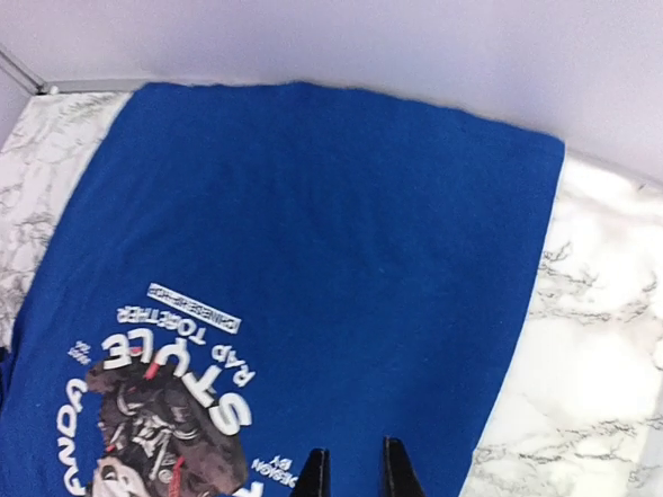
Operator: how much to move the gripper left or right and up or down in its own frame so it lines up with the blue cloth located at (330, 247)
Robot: left: 0.01 metres, down: 0.02 metres
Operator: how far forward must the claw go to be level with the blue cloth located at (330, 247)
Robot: approx. 0.20 metres
